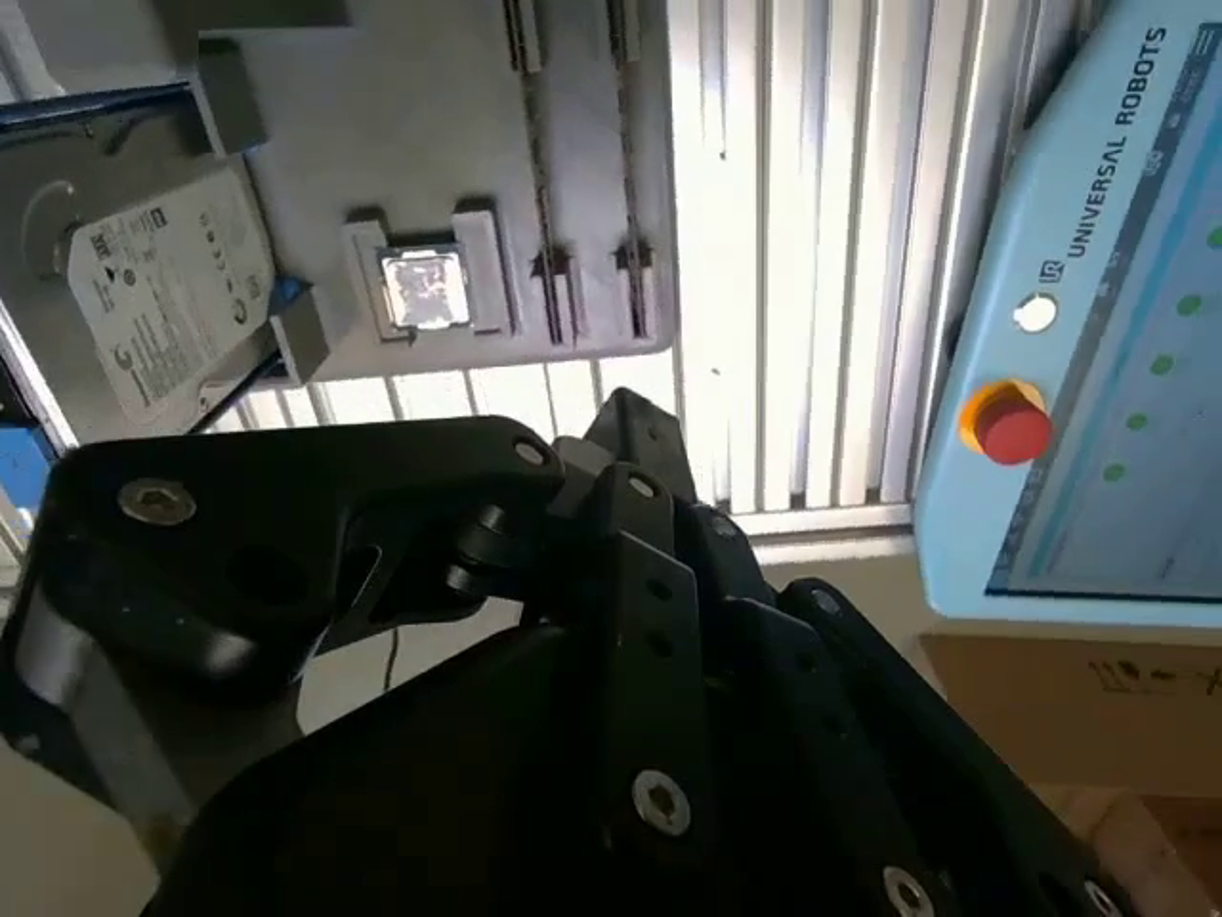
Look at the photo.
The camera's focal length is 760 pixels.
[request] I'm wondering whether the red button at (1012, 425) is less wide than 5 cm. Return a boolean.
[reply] True
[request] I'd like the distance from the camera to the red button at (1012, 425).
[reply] The camera sees the red button at (1012, 425) at a depth of 32.0 cm.
